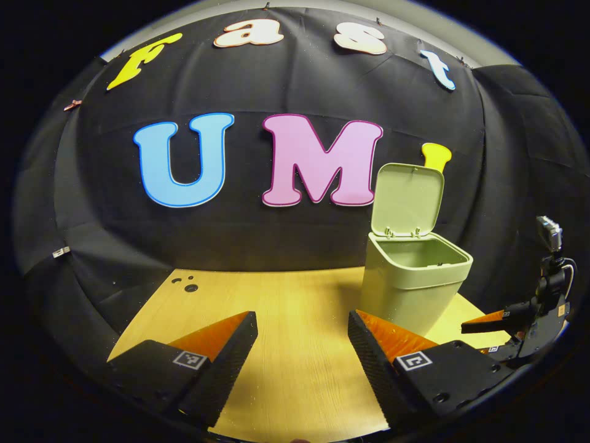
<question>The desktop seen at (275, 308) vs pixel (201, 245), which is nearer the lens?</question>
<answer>the desktop seen at (275, 308)</answer>
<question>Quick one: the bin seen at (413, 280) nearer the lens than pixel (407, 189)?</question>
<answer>yes</answer>
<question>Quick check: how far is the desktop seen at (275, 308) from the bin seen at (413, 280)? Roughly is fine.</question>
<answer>409 millimeters</answer>
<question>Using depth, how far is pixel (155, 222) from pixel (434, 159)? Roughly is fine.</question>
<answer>988 millimeters</answer>
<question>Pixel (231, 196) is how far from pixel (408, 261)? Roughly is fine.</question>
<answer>546 millimeters</answer>
